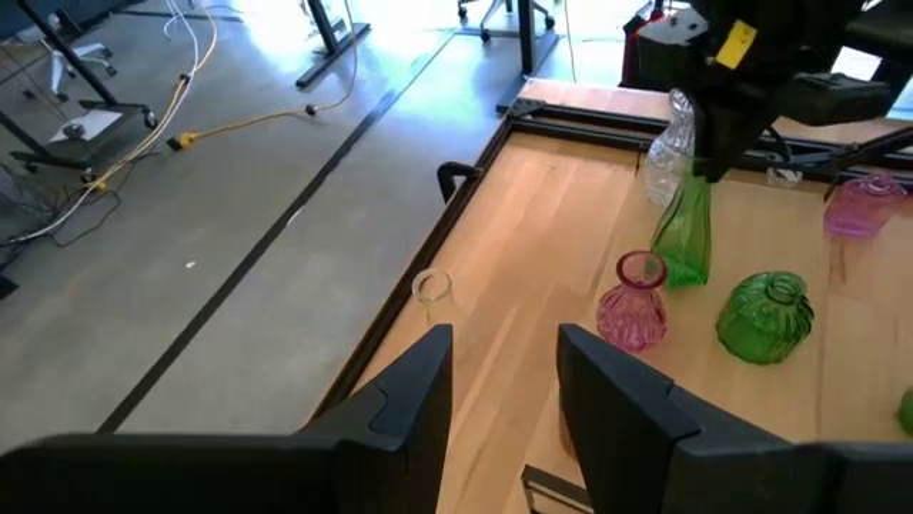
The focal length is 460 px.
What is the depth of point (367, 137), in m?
2.43
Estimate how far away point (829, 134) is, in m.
0.73
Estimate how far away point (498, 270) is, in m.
0.70
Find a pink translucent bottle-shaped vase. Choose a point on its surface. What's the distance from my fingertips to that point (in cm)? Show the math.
Where the fingertips would meet: pixel (503, 342), depth: about 11.0 cm
Pink translucent bottle-shaped vase: pixel (632, 309), depth: about 38.5 cm
Forward = object depth - fingertip depth = 38.5 - 11.0 = 27.5 cm
Right of the fingertips: about 13.3 cm
Down from the fingertips: about 2.1 cm
Straight-line distance = sqrt(forward^2 + right^2 + down^2) = sqrt(27.5^2 + 13.3^2 + 2.1^2) = 30.6 cm
